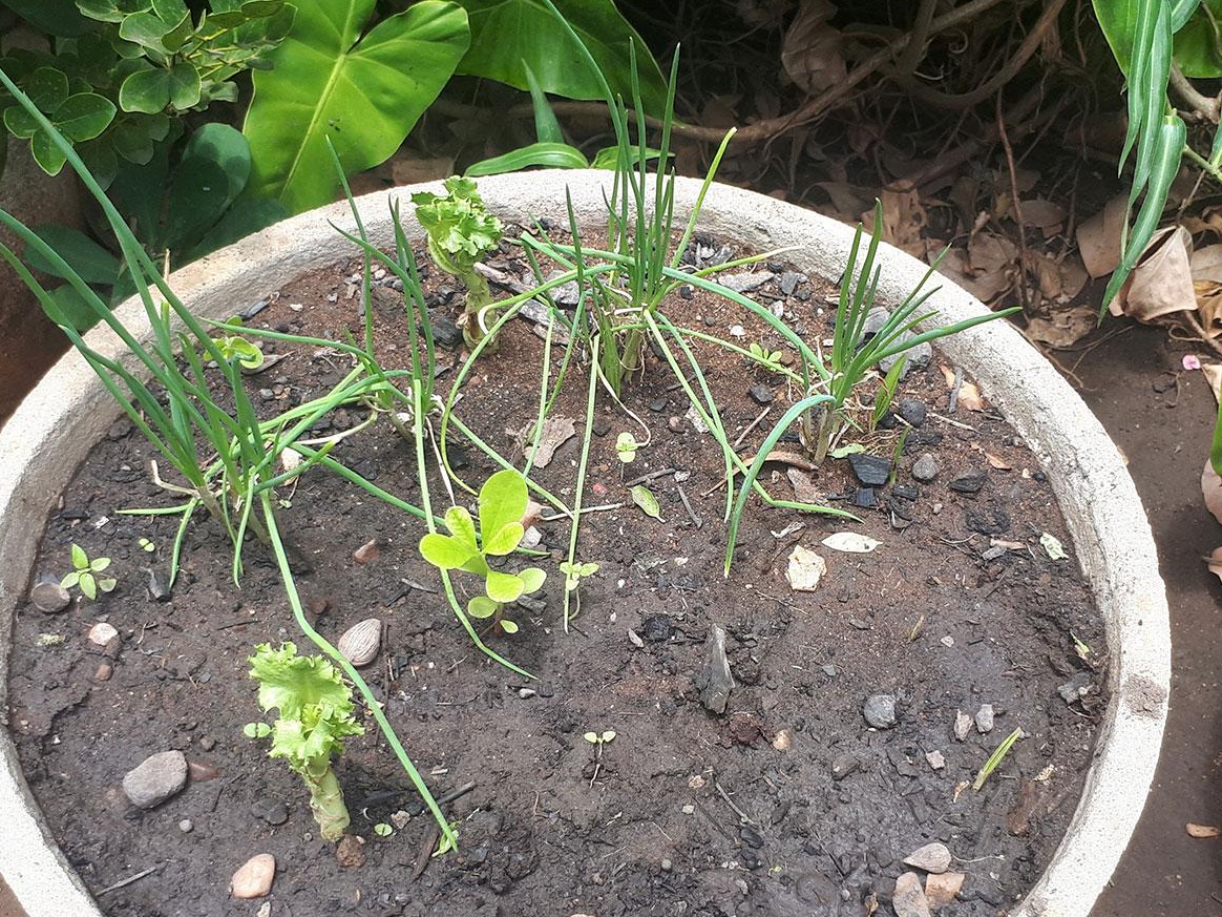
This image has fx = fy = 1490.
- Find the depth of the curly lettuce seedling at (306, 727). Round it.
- Roughly 52 cm from the viewpoint.
